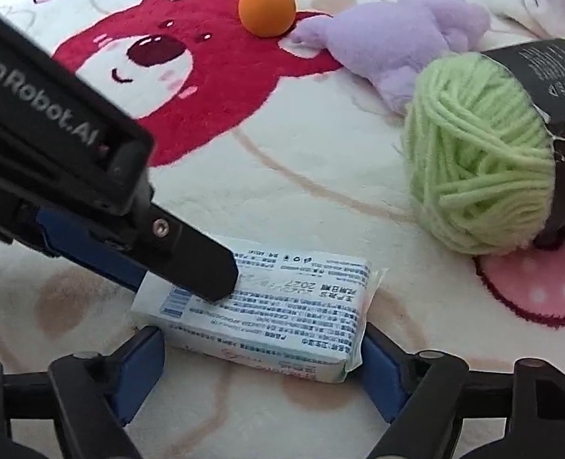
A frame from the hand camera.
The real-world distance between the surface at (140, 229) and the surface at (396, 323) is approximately 3.6 in.
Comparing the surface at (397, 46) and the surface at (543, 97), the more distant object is the surface at (397, 46).
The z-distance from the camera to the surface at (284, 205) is 7.7 in.
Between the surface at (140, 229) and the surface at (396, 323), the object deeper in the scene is the surface at (396, 323).
